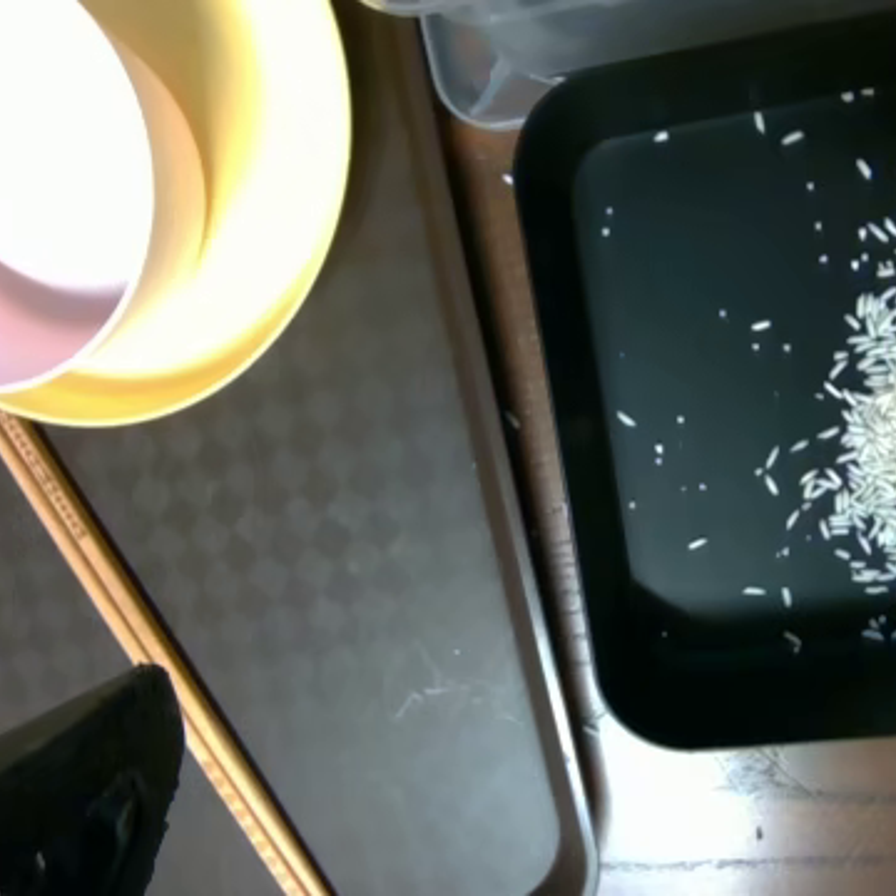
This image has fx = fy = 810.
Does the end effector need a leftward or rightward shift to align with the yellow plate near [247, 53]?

left

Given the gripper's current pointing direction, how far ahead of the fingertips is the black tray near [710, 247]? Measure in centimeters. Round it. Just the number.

18

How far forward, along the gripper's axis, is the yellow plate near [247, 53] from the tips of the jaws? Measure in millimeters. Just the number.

203

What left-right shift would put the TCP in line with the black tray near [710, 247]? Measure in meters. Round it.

0.04 to the right

